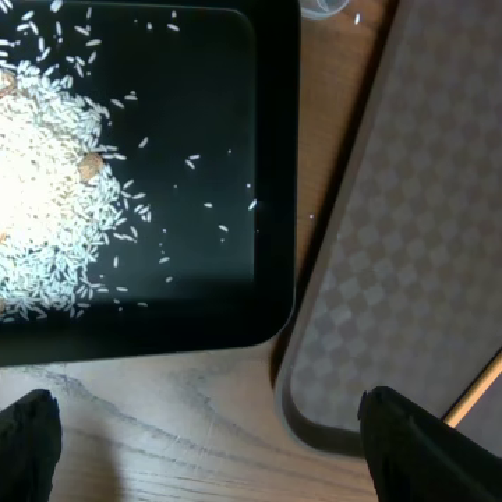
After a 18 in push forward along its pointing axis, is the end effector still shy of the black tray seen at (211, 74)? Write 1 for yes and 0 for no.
0

